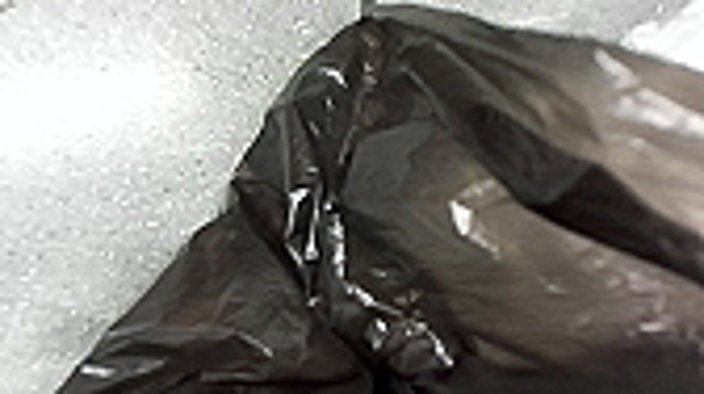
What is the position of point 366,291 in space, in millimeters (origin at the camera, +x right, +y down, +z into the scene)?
(5, 35, 139)

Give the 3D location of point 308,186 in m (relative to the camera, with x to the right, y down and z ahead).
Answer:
(-0.017, -0.004, 0.151)

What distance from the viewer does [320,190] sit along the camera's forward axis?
0.486ft

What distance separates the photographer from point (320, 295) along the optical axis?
0.470 ft

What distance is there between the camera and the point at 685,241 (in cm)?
10.4

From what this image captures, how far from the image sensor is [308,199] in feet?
0.493

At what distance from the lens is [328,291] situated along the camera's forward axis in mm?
143

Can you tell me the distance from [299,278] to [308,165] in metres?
0.044

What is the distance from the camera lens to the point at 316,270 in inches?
5.70

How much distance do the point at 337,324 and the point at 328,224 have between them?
0.038 metres

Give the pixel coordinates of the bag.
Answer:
(421, 190)

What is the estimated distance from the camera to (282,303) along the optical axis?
0.140 meters

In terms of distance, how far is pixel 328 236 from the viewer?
144 mm

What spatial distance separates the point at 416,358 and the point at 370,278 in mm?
33
